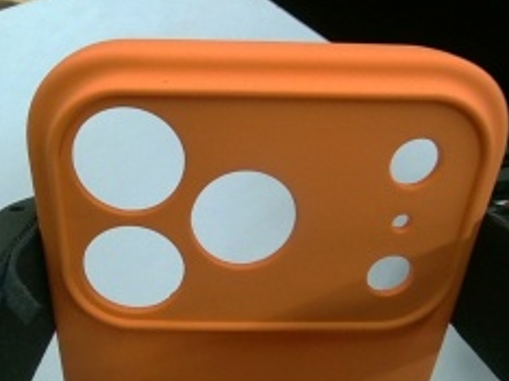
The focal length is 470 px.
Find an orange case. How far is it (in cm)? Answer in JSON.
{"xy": [262, 375], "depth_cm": 9.2}
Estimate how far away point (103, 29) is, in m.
0.41
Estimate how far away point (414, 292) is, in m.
0.09
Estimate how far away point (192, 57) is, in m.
0.07
